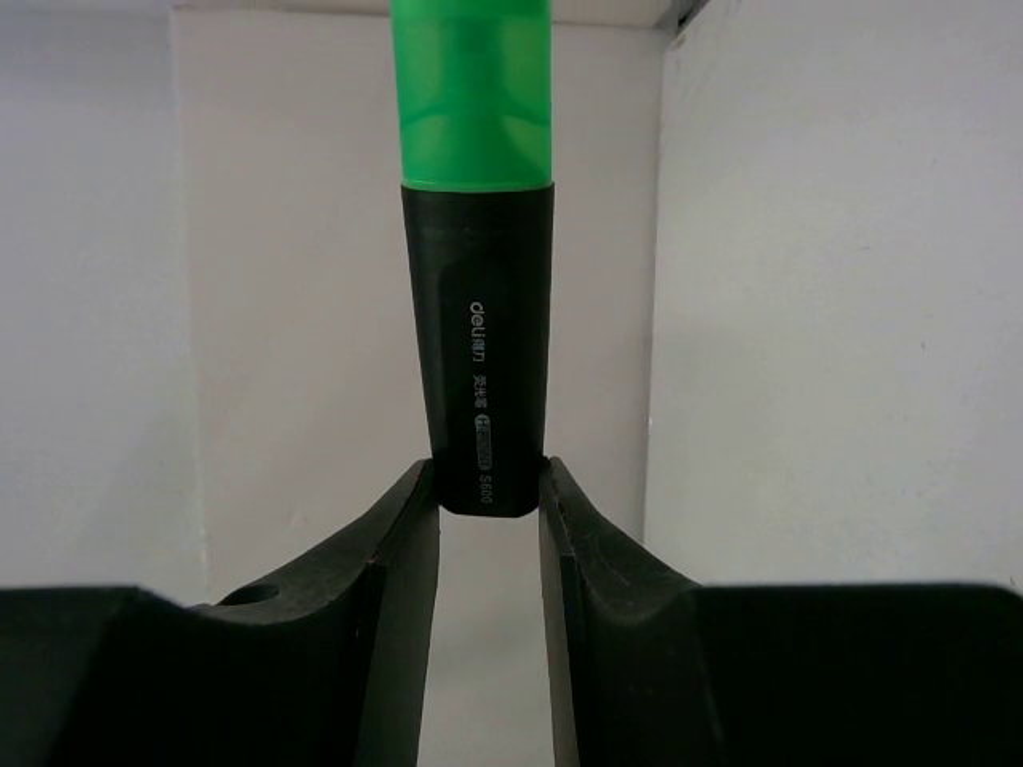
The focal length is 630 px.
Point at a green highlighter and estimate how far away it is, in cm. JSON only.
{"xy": [470, 56], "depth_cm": 9.8}
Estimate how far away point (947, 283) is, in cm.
33.2
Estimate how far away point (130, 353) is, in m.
0.729
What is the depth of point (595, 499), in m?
0.862
